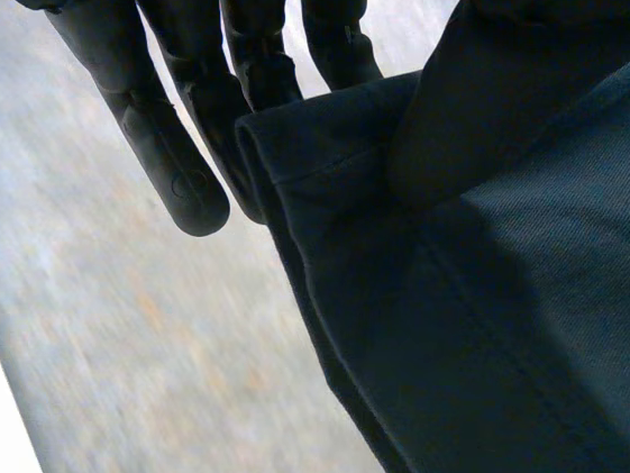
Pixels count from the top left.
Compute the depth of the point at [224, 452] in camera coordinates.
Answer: 660 millimetres.
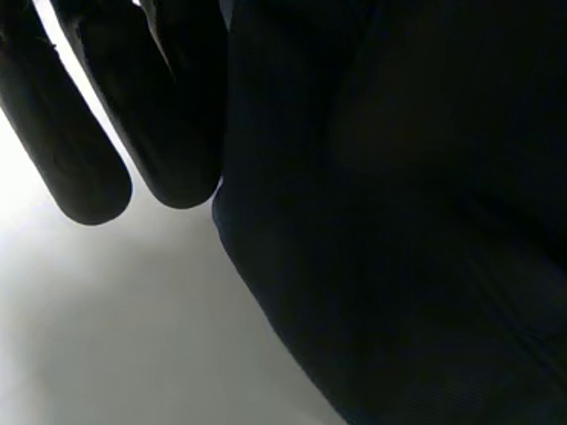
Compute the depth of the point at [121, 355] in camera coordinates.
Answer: 289 millimetres.
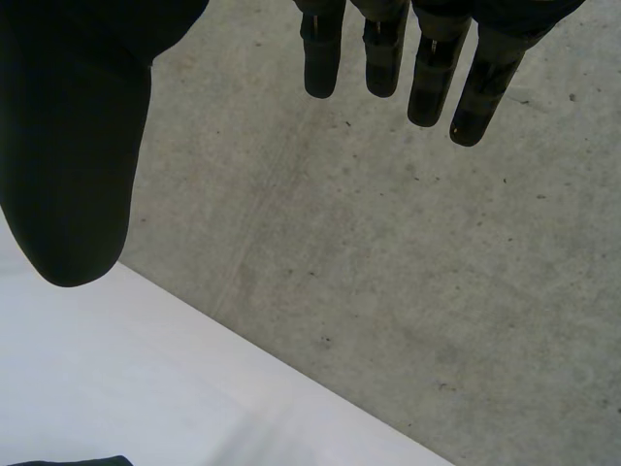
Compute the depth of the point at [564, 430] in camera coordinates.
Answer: 584 millimetres.
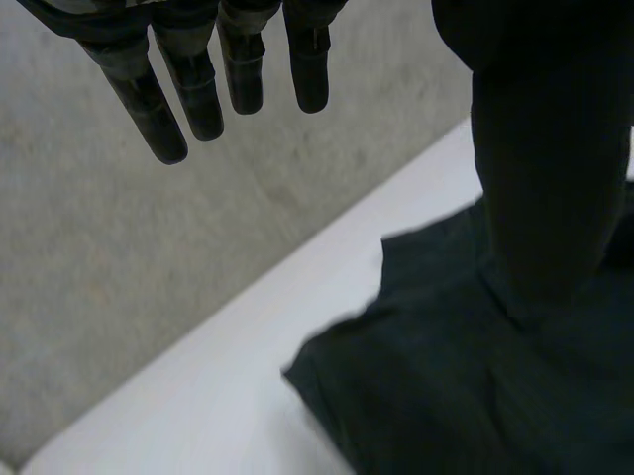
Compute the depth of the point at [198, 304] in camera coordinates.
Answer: 683 millimetres.
